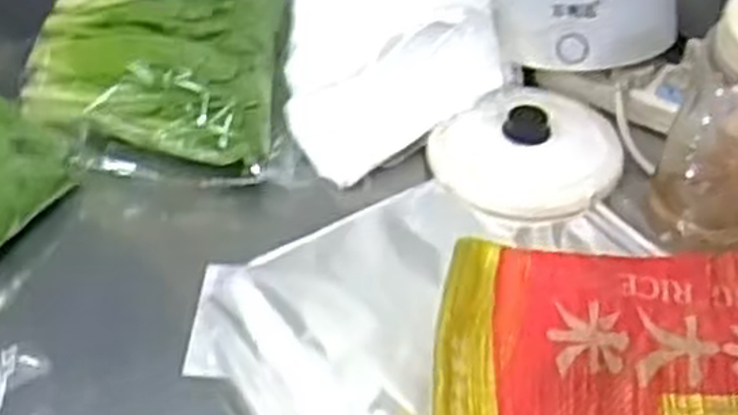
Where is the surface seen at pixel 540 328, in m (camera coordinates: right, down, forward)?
(0.110, 0.078, 0.655)

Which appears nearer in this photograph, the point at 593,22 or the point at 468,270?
the point at 468,270

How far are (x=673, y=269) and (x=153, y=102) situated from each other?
0.384 meters

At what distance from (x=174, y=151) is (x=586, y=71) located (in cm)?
33.3

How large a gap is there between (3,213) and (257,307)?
19.6 centimetres

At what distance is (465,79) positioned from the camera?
79.6 centimetres

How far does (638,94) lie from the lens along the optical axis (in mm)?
819

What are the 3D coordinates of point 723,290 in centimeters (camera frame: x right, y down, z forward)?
(23.4, 5.5, 67.5)

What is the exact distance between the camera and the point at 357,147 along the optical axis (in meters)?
0.779

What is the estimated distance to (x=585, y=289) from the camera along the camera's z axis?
67.3cm

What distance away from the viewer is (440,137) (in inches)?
30.90

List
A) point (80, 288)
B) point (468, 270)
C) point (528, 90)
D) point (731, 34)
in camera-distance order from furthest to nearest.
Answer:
point (528, 90) > point (80, 288) > point (468, 270) > point (731, 34)

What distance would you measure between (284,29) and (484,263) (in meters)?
0.286

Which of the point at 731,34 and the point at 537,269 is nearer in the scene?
the point at 731,34

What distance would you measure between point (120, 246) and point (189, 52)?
0.510 ft

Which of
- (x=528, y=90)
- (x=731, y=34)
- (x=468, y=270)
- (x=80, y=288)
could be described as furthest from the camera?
(x=528, y=90)

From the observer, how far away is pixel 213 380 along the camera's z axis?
2.194 feet

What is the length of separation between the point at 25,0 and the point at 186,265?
472 millimetres

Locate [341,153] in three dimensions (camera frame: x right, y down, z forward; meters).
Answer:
(-0.021, -0.041, 0.782)

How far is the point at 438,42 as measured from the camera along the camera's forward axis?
793mm

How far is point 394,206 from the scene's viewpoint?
747 millimetres

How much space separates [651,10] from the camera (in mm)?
816
